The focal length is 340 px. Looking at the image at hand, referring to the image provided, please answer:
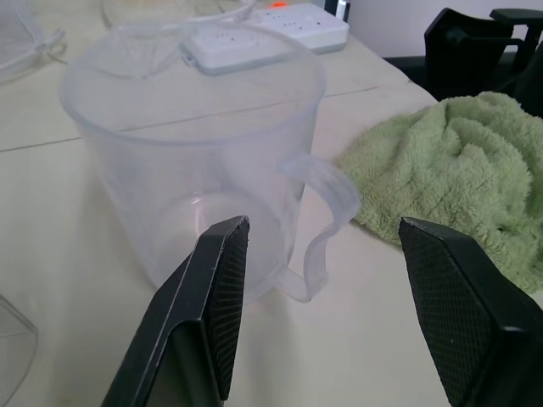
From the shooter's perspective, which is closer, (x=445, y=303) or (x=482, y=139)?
(x=445, y=303)

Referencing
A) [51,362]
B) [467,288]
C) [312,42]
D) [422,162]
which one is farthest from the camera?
[312,42]

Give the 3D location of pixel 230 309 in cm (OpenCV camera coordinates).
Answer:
(-0.8, 2.2, 7.2)

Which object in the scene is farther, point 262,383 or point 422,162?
point 422,162

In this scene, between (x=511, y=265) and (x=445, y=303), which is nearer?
(x=445, y=303)

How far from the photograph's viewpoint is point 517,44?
739 mm

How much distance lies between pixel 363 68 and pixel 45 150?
0.31 meters

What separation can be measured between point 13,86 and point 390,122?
336 mm

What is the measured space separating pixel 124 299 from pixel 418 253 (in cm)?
14.4

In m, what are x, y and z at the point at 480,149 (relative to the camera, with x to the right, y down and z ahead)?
(0.128, -0.035, 0.199)

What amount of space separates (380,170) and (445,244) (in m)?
0.16

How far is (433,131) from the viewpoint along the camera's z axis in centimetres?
23.0

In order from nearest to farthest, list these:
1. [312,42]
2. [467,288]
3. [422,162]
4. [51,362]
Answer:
[467,288] → [51,362] → [422,162] → [312,42]

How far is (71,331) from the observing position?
0.510 ft

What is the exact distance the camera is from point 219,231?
78mm

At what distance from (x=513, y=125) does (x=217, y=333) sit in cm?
22.5

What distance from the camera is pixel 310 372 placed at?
0.15m

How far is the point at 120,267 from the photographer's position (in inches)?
7.10

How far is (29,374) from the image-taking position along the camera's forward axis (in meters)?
0.14

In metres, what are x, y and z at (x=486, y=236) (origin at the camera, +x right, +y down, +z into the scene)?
(0.111, 0.015, 0.170)

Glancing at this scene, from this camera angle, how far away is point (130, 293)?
0.17 m

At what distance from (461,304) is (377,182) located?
0.15 m

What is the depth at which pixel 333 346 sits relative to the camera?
0.527 feet
